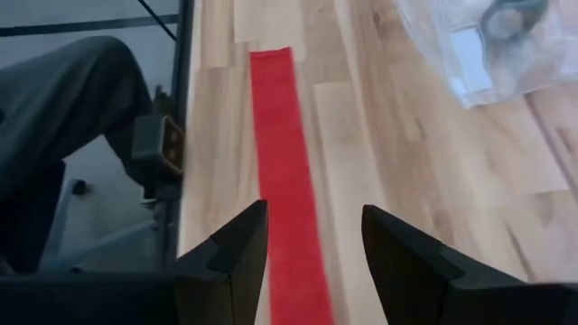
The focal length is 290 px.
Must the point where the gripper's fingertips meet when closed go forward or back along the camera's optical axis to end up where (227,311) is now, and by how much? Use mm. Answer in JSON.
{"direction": "back", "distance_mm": 53}

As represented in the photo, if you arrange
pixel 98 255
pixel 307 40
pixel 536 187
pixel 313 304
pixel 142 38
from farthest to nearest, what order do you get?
pixel 142 38
pixel 98 255
pixel 307 40
pixel 536 187
pixel 313 304

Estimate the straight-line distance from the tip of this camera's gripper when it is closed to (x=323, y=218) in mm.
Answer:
161

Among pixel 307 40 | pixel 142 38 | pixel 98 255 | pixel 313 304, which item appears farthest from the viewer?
pixel 142 38

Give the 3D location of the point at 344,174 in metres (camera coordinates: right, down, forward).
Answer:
(0.052, 0.010, 0.283)

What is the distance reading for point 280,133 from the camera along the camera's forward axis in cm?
30.2

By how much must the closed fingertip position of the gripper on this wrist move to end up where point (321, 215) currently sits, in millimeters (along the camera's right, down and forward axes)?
(17, 28, 158)

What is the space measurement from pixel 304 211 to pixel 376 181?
7.5 centimetres

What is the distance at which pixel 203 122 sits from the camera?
1.023ft

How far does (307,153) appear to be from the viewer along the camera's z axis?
0.961 feet

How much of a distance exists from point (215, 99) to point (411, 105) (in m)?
0.213

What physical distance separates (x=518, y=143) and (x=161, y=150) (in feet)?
1.113

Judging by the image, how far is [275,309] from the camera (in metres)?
0.235

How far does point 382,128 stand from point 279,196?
0.419 ft

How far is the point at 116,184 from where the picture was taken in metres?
1.153

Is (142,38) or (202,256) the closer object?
(202,256)

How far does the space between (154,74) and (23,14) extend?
0.947m

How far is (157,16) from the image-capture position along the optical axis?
157.0 centimetres

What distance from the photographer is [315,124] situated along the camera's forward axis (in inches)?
12.06

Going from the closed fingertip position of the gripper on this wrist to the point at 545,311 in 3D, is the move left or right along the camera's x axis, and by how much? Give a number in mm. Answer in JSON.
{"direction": "right", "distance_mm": 24}

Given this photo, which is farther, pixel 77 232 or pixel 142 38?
pixel 142 38

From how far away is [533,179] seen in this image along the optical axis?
0.899 feet

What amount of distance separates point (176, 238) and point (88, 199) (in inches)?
44.00

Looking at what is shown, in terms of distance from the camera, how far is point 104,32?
61.36 inches

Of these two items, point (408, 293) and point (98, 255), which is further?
point (98, 255)

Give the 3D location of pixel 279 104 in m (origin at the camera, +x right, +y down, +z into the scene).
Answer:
(-0.012, -0.065, 0.317)

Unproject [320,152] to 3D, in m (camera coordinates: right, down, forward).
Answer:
(0.030, -0.012, 0.293)
